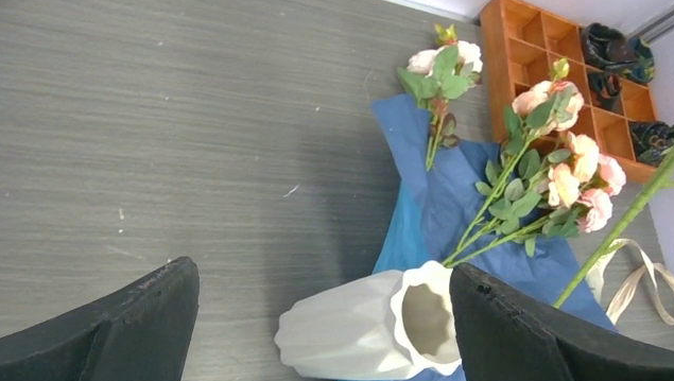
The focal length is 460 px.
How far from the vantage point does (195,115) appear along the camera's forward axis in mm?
529

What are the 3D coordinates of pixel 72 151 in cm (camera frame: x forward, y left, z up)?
(46.0, 26.8, 4.0)

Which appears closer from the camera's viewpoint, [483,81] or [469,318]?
[469,318]

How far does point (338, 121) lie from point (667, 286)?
62.3 cm

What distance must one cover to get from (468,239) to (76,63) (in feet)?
1.693

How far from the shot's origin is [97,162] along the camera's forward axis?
46.7 centimetres

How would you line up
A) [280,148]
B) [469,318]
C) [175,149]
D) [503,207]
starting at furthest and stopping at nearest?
[503,207]
[280,148]
[175,149]
[469,318]

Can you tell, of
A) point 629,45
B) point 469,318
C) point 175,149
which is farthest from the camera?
point 629,45

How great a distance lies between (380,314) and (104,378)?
0.229 meters

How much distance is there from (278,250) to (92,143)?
22.4 centimetres

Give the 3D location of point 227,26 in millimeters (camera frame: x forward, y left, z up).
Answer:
(588, 139, 208)

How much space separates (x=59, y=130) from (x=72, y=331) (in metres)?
0.454

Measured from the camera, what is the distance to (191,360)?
1.435ft

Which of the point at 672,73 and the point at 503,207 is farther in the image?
the point at 672,73

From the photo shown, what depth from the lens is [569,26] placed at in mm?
823

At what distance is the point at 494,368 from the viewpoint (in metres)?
0.106

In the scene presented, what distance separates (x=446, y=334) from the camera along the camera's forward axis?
31.5 cm

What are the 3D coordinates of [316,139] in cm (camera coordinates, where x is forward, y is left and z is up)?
(58.4, 2.6, 6.4)

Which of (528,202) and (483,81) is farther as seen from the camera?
(483,81)

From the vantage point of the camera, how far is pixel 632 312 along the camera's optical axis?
2.320 ft

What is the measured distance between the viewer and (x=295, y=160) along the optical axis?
561 mm

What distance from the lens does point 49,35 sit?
1.614ft

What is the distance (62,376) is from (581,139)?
702mm
